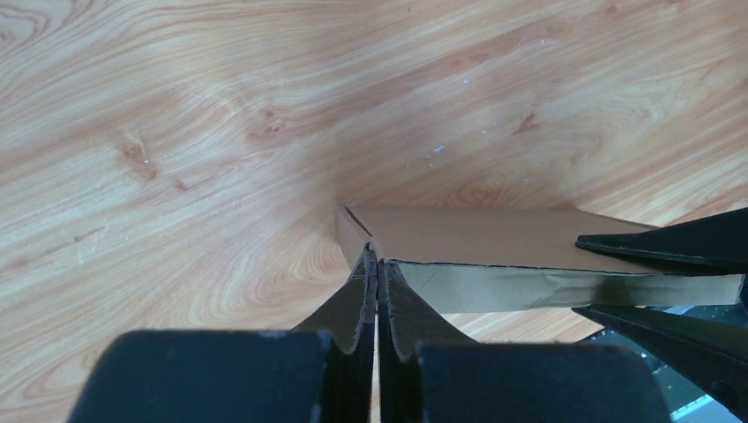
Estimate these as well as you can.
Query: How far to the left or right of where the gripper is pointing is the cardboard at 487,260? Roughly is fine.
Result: 5 cm to the right
